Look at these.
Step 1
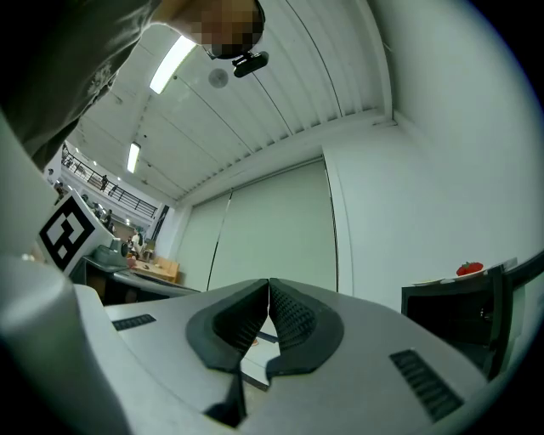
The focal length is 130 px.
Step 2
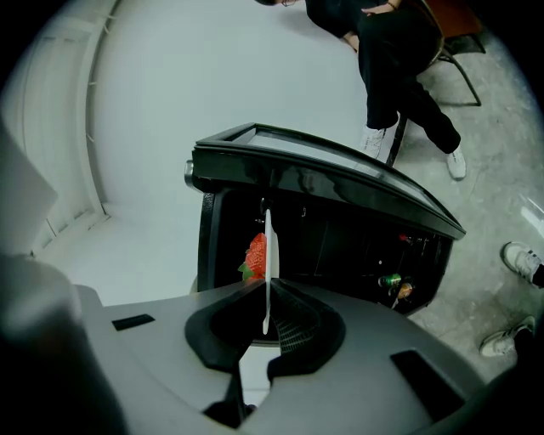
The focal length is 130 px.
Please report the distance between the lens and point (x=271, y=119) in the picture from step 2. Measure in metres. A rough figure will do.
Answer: 0.6
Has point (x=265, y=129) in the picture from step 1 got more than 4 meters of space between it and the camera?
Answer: No.
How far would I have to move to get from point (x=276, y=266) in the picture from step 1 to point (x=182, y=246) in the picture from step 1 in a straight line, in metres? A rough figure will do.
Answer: 2.7
